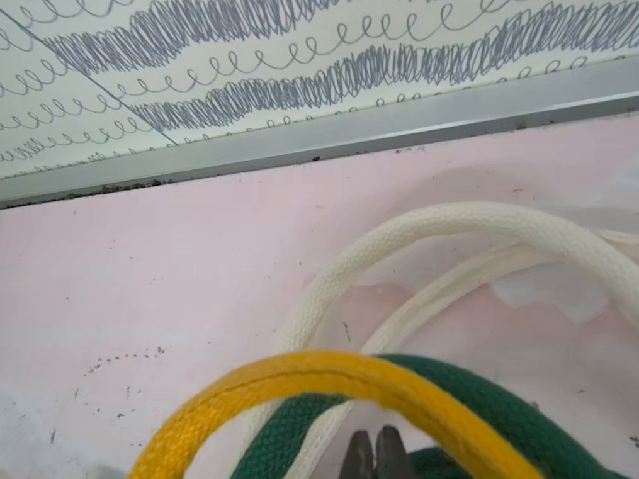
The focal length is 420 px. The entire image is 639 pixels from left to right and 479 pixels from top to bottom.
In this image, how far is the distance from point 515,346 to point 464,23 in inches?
5.27

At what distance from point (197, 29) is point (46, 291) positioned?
0.626 ft

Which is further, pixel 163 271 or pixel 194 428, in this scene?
pixel 163 271

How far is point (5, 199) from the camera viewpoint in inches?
15.36

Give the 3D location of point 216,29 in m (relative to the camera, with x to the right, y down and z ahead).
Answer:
(-0.049, -0.097, 0.210)

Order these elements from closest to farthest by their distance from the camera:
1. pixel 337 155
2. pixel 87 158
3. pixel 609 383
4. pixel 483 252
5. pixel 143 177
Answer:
pixel 609 383 → pixel 483 252 → pixel 337 155 → pixel 143 177 → pixel 87 158

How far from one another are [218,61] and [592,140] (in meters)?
0.190

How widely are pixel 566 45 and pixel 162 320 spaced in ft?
0.804

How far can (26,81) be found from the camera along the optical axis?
0.273 meters

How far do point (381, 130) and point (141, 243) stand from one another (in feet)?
0.521

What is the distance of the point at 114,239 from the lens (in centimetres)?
28.6

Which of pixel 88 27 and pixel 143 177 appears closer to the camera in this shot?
pixel 88 27

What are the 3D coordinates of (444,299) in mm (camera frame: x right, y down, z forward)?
(52, 23, 171)

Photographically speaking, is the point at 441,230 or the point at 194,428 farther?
the point at 441,230

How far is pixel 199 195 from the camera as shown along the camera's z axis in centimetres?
26.4

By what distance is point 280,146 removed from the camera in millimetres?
269

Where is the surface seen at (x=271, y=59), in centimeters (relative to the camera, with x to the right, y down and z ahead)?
(-2.4, -9.0, 22.4)

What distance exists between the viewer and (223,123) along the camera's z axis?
0.928 ft

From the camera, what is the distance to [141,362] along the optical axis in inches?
9.46

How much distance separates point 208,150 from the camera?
297mm

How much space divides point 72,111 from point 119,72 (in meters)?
0.063

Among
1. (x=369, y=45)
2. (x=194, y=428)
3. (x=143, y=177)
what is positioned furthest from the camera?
(x=143, y=177)

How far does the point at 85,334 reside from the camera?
268 mm
